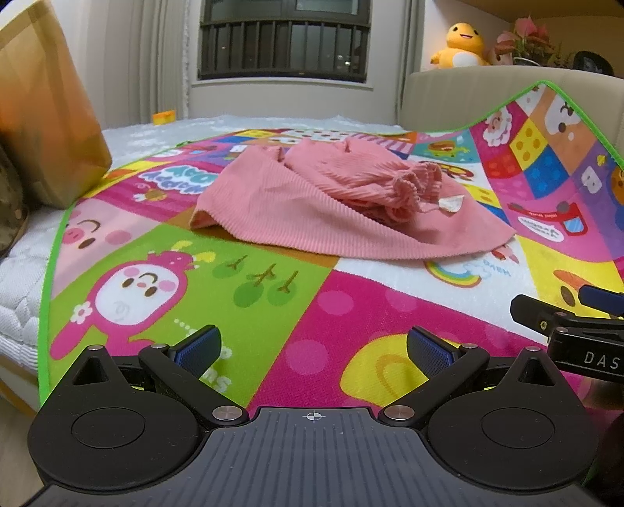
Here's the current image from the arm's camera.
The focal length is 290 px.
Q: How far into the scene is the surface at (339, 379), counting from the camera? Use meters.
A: Estimated at 0.142 meters.
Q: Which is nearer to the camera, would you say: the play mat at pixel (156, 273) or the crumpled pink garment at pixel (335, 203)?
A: the play mat
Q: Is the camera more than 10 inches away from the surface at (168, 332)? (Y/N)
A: N
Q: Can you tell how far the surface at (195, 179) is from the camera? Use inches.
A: About 15.9 inches.
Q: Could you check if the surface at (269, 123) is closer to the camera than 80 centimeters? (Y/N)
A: N
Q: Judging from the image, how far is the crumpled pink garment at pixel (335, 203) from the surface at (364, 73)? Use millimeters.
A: Just about 2292 millimeters.
